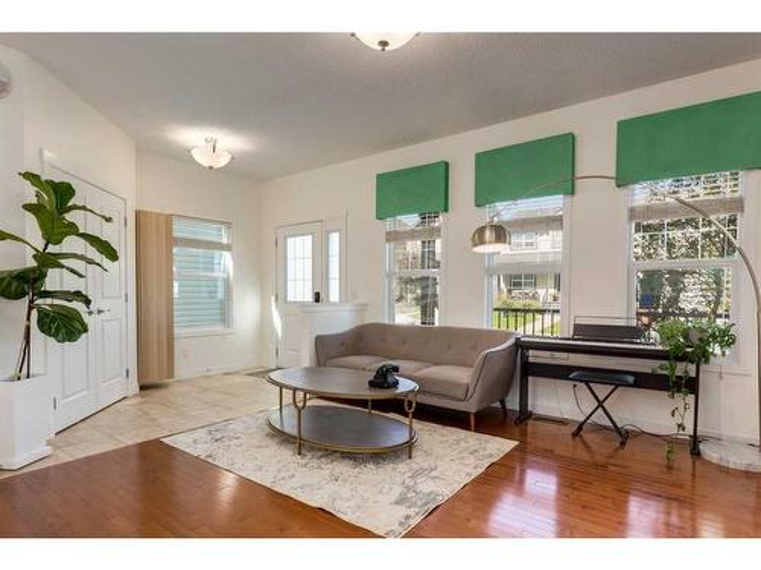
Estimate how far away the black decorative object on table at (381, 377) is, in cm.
310.7
